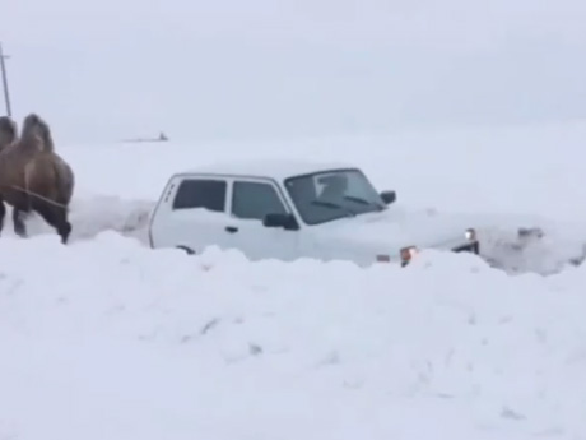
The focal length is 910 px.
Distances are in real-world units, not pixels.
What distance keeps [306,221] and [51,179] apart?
6.21 metres

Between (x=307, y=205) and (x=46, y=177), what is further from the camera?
(x=46, y=177)

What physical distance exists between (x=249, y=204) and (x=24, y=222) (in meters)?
6.83

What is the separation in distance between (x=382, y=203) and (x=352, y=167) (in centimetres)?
60

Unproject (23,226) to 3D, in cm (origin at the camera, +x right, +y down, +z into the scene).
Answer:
(-458, 11, 1558)

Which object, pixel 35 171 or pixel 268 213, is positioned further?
pixel 35 171

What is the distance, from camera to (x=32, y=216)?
1540 cm

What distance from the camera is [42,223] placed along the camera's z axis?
17622 mm

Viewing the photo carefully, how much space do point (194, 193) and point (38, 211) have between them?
477cm

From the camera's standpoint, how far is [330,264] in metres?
7.68

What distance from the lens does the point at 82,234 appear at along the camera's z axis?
1861 cm

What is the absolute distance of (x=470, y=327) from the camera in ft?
19.8

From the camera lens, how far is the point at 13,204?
14870 mm

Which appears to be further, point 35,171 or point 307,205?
point 35,171

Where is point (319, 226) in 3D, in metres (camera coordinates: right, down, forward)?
(0.27, 0.07, 9.41)

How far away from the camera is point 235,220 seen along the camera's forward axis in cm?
1009

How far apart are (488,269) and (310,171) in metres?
3.65

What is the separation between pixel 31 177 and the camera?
46.6ft

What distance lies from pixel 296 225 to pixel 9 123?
7898mm

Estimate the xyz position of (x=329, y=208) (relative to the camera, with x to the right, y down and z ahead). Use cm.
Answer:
(39, -12, 982)

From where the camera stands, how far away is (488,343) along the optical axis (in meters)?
5.77
